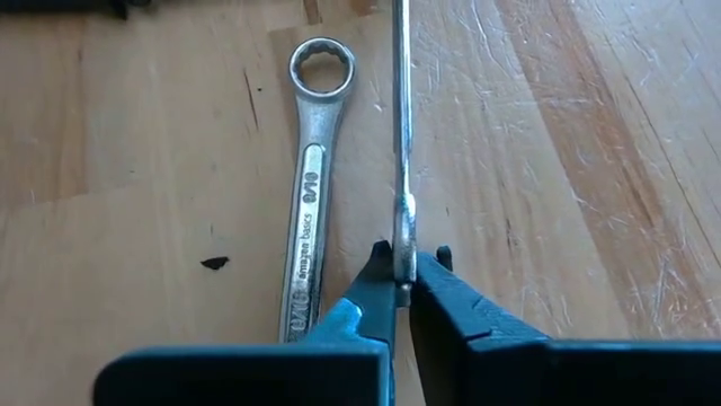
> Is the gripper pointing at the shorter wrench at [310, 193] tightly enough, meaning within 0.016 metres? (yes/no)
no
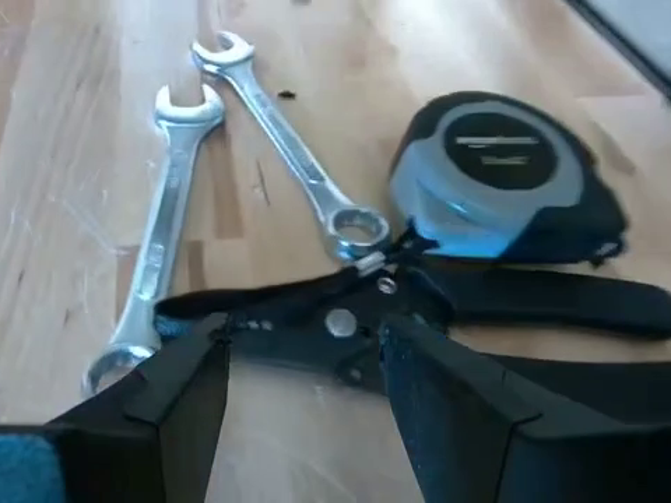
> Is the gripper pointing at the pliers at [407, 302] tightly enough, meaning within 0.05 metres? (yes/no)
yes
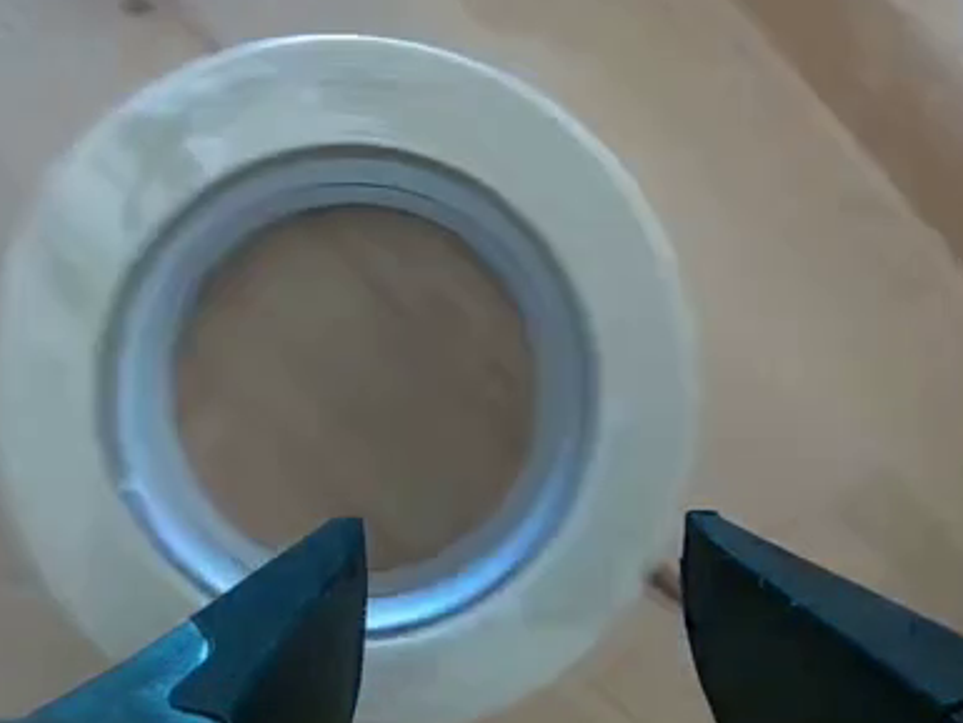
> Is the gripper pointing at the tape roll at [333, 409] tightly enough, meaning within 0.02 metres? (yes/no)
no
